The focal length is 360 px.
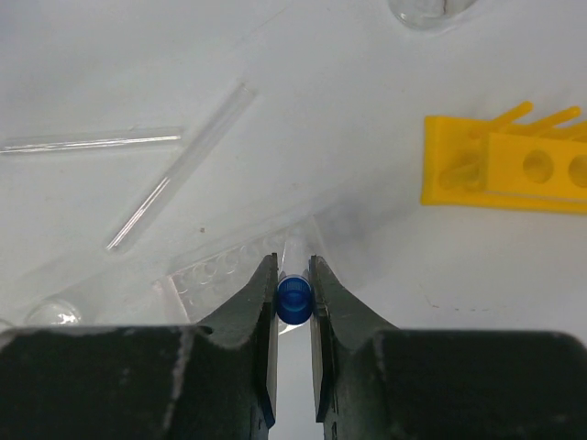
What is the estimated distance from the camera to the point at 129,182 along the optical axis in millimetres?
297

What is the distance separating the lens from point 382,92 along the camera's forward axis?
316mm

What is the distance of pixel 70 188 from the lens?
0.294m

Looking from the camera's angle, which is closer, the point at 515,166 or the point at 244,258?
the point at 515,166

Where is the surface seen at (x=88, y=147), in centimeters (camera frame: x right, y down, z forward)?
(-17.4, -6.3, 29.5)

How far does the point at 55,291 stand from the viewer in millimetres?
291

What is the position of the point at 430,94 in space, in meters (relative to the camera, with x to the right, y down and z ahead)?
(0.119, -0.114, 0.320)

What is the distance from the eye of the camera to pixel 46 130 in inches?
11.53

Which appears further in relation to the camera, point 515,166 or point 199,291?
point 199,291

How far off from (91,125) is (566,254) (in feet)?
1.428

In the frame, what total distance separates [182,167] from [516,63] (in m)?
0.316

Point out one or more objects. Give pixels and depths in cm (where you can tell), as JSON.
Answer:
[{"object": "thin blue-capped tube", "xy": [294, 299], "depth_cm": 11.7}, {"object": "clear tray", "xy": [221, 271]}, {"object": "yellow holed tube rack", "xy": [503, 170], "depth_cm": 22.8}]

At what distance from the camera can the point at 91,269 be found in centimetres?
29.4

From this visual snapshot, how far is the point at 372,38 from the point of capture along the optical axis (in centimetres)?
31.6

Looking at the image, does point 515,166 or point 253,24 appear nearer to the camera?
point 515,166

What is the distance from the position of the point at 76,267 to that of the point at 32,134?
11.5 cm

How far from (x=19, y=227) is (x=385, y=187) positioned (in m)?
0.308

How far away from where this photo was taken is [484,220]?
0.322 metres
